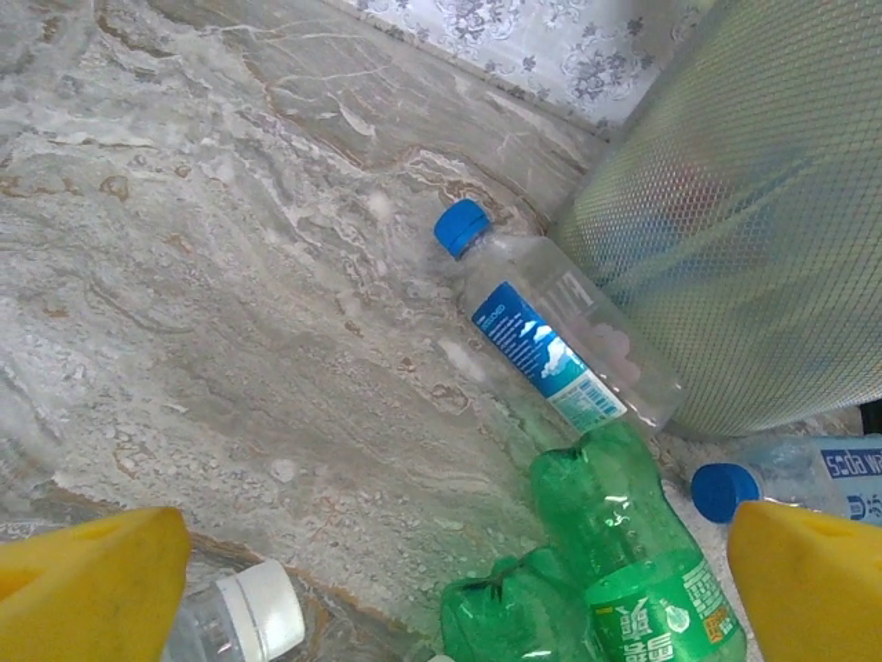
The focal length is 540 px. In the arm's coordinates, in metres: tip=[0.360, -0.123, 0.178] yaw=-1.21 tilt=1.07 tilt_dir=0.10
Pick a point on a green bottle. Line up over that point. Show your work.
Green bottle: pixel (634, 553)
Going straight down, the gripper lands at: (288, 611)
Gap right in the picture ≈ 0.133 m
Gap up in the picture ≈ 0.023 m
Picture right, in the arm's axes = (cos(yaw), sin(yaw)) = (cos(-1.21), sin(-1.21)) = (0.353, -0.936)
Picture up, in the arm's axes = (-sin(yaw), cos(yaw)) = (0.936, 0.353)
Move = gap right × picture right + gap up × picture up = 0.133 × (0.353, -0.936) + 0.023 × (0.936, 0.353) = (0.068, -0.116) m
Target = tip + move = (0.360, -0.123) + (0.068, -0.116) = (0.428, -0.239) m
Length of the move = √(0.068² + (-0.116)²) = 0.134 m
Lined up to begin with (within 0.02 m)? 0.134 ≥ 0.02, so no
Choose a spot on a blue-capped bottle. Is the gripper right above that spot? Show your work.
Blue-capped bottle: pixel (565, 346)
Going straight down, the gripper lands at: (288, 611)
Gap right in the picture ≈ 0.108 m
Gap up in the picture ≈ 0.120 m
Picture right, in the arm's axes = (cos(yaw), sin(yaw)) = (cos(-1.21), sin(-1.21)) = (0.353, -0.936)
Picture up, in the arm's axes = (-sin(yaw), cos(yaw)) = (0.936, 0.353)
Move = gap right × picture right + gap up × picture up = 0.108 × (0.353, -0.936) + 0.120 × (0.936, 0.353) = (0.150, -0.059) m
Target = tip + move = (0.360, -0.123) + (0.150, -0.059) = (0.510, -0.182) m
Length of the move = √(0.150² + (-0.059)²) = 0.161 m
Lined up (within 0.02 m)? 0.161 ≥ 0.02, so no
